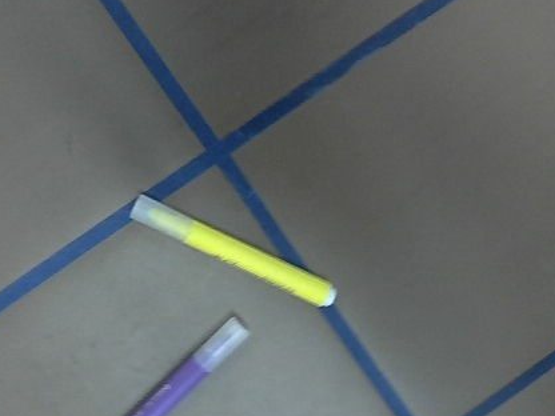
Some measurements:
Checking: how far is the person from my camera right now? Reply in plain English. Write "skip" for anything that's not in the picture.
skip
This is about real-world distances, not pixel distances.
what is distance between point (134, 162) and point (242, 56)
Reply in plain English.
About 9 centimetres apart.
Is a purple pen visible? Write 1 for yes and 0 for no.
1
